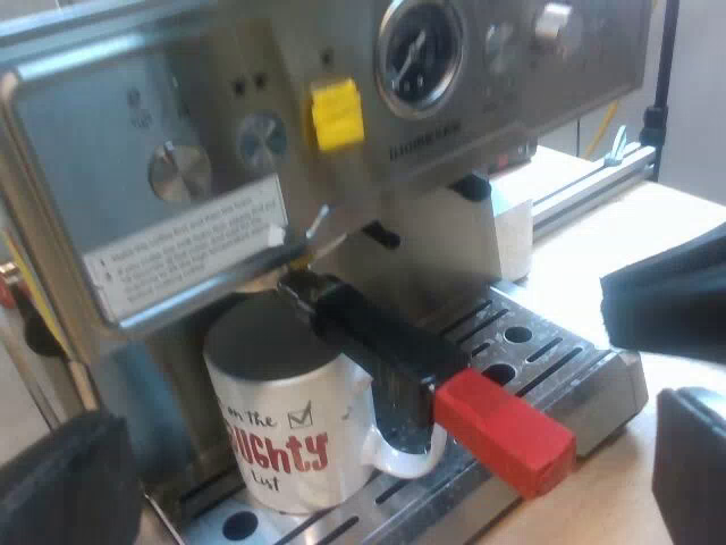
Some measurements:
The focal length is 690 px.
**Question:** What's farther from the viewpoint: the spot at [45, 500] or the white container at [513, 233]?
**Answer:** The white container at [513, 233]

**Question:** Of the yellow tag at [337, 114] and the white mug at [288, 437], which has the smaller depth?
**Answer:** The yellow tag

**Question:** how far away is the wooden table at [669, 227] from the camera in this shot
**Answer:** 66.5 centimeters

